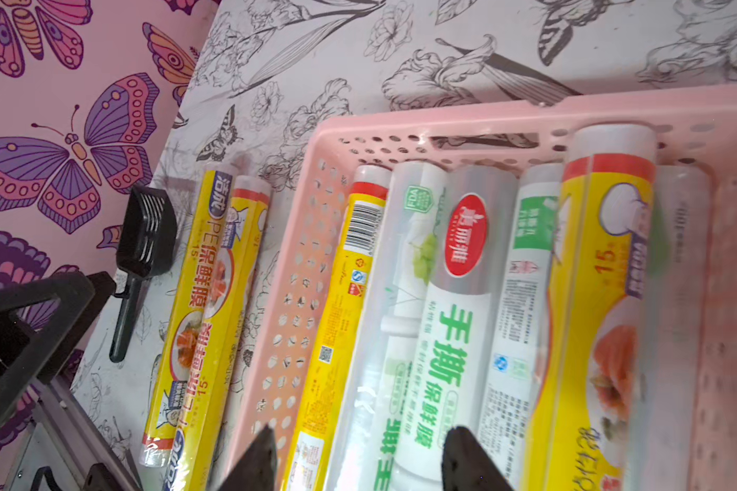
Specify the displacement of the fingertips to the basket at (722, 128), resolved along the gripper's left-right, up-down and forward-back axes. Report lengths in millimeters. Roughly is fine.
Answer: 161mm right; 62mm up; 103mm forward.
